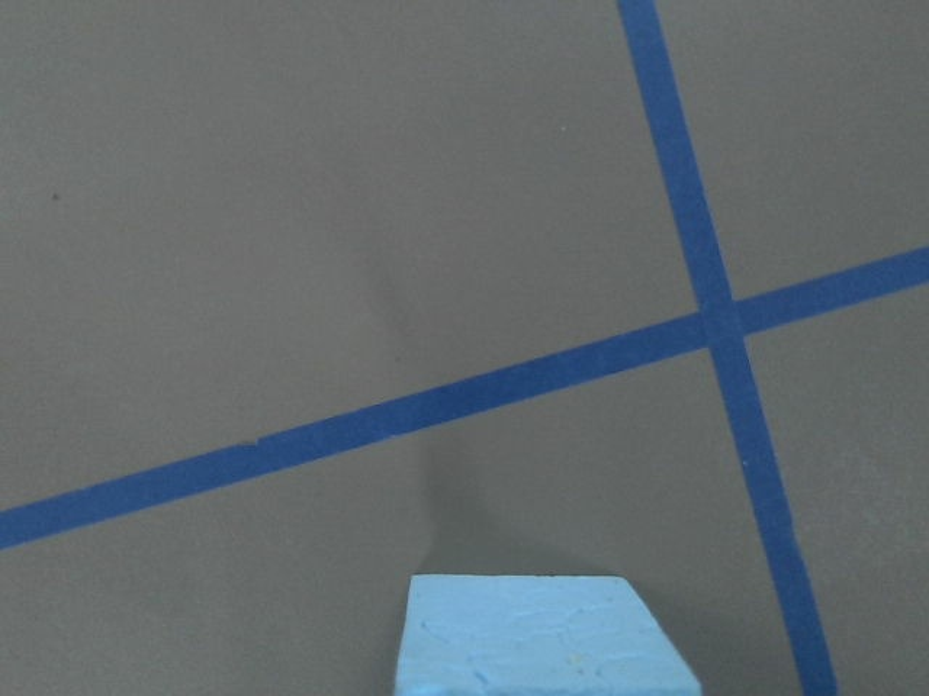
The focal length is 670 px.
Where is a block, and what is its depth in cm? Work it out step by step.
Location: (482, 634)
Endpoints: (402, 635), (664, 635)
Apparent span = 664 - 402 = 262 px
True span ≈ 5.8 cm
Depth = focal length × true span / apparent span = 670 × 5.8 / 262 = 14.8 cm
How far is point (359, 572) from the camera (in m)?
0.19
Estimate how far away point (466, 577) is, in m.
0.18
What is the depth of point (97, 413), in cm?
18.3
